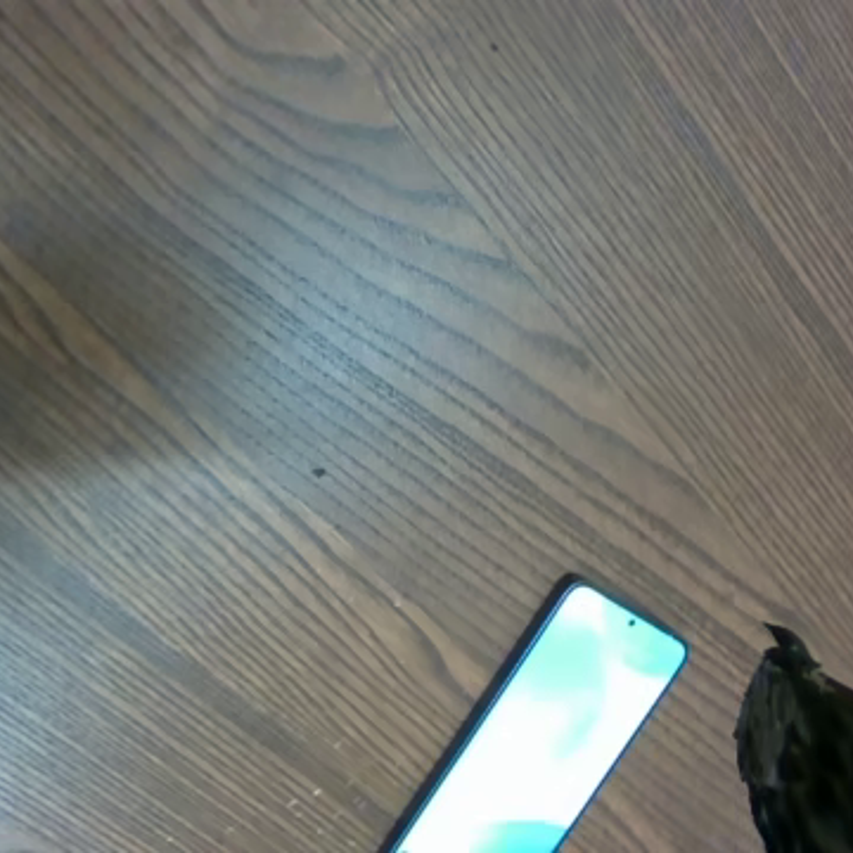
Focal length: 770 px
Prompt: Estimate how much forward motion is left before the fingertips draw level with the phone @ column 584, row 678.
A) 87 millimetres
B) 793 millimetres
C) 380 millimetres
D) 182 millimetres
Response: D

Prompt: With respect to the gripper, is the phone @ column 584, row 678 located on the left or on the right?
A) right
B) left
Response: A

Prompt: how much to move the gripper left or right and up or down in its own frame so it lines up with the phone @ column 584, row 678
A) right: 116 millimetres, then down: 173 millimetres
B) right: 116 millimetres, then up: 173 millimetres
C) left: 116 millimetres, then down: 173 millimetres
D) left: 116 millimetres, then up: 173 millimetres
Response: A

